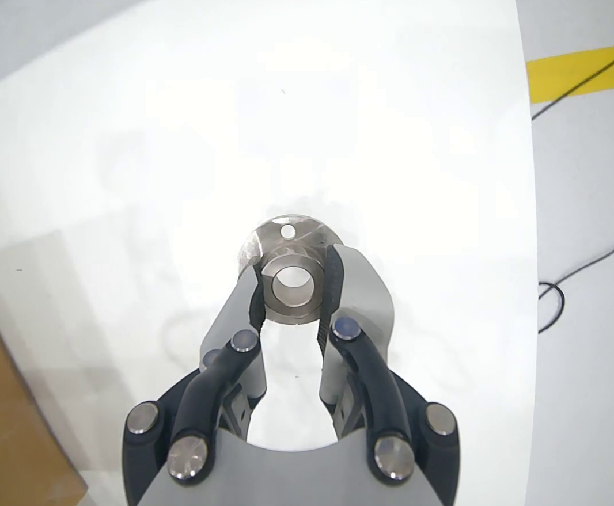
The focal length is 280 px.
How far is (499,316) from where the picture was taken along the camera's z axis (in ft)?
0.56

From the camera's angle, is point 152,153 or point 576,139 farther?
point 576,139

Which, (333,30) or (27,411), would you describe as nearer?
(333,30)

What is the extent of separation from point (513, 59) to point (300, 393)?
9.31 inches

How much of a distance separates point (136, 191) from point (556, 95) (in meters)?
0.88

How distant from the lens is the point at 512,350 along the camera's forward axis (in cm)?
17.5

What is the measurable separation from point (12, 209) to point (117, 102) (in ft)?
0.38

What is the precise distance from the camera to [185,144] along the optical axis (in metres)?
0.16

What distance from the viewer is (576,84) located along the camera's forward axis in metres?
0.60

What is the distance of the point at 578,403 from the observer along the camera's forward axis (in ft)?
2.35

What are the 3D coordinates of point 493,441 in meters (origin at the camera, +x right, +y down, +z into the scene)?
(0.132, 0.134, 0.191)

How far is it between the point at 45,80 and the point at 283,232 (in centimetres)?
18.3

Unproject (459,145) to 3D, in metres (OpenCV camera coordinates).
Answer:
(0.081, -0.057, 0.148)

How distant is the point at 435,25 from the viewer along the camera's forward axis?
13.4 centimetres

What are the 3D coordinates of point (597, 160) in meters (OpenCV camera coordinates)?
(0.695, -0.220, 0.626)

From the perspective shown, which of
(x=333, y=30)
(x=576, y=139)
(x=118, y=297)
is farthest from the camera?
(x=576, y=139)

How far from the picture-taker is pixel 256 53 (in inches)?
5.71

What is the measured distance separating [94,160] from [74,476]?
0.30 meters

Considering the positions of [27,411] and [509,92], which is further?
[27,411]

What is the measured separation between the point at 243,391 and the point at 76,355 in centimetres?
21.8

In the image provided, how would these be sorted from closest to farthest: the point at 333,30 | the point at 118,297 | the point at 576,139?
the point at 333,30, the point at 118,297, the point at 576,139

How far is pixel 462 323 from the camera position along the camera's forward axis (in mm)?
173

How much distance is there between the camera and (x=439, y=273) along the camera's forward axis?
0.17m
